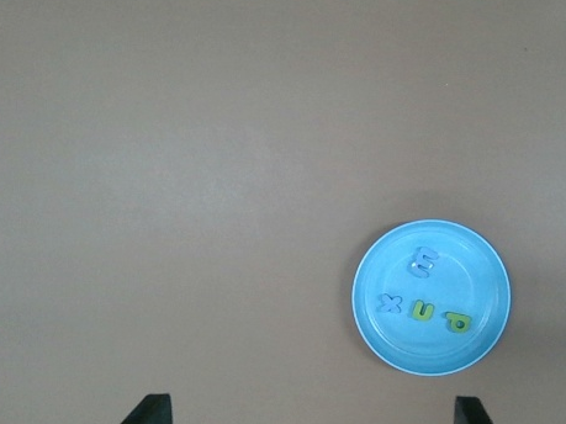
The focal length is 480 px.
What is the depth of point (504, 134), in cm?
62.3
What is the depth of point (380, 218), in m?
0.63
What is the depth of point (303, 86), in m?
0.63
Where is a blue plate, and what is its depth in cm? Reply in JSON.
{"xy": [430, 286], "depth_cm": 62.7}
